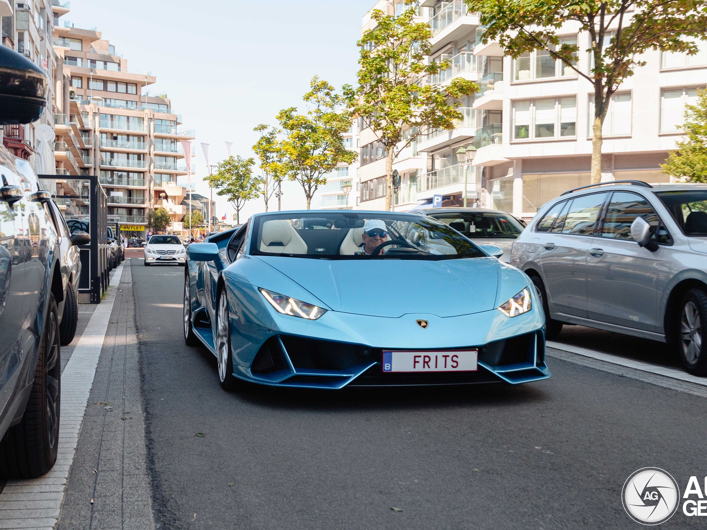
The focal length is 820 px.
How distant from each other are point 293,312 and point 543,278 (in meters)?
4.38

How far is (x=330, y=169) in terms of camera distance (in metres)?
50.6

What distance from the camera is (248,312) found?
200 inches

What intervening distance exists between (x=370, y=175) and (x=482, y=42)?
162ft

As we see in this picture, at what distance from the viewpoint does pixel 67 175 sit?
11.9m

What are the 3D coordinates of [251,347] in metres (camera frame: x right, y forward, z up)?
(-0.62, 4.99, -0.50)

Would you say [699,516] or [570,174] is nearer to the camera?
[699,516]

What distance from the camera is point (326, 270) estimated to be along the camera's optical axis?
5.32 m

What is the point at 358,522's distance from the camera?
3.06 metres

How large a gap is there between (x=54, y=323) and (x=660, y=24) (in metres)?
15.7

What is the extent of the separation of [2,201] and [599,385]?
14.4ft

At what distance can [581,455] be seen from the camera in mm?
3908

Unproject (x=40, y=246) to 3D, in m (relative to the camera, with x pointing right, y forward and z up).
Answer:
(-1.24, 3.29, 0.07)

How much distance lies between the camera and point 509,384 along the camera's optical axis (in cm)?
524

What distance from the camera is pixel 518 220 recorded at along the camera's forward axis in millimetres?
13521

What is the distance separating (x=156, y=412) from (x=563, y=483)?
2627 mm

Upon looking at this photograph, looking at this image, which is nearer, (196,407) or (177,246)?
(196,407)

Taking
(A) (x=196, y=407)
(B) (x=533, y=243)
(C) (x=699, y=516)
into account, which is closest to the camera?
(C) (x=699, y=516)

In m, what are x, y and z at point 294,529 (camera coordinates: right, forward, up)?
(-0.21, 2.99, -0.96)

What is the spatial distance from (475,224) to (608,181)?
4.96m

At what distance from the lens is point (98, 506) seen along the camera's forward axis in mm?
3297

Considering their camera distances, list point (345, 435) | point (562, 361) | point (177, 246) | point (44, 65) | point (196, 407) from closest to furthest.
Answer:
point (345, 435)
point (196, 407)
point (562, 361)
point (177, 246)
point (44, 65)

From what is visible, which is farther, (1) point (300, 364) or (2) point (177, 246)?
(2) point (177, 246)
